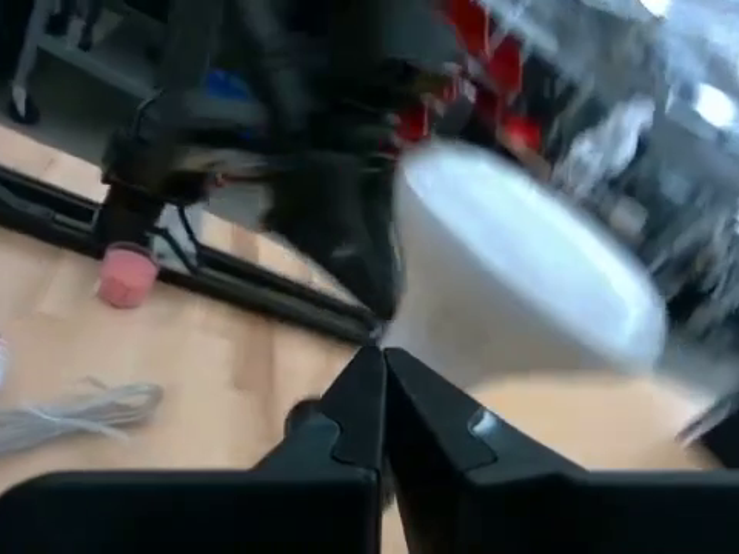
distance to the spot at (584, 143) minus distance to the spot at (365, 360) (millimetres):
2994
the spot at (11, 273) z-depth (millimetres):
410
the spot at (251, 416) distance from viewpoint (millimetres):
451
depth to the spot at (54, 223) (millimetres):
459
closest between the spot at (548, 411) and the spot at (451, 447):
spot at (451, 447)
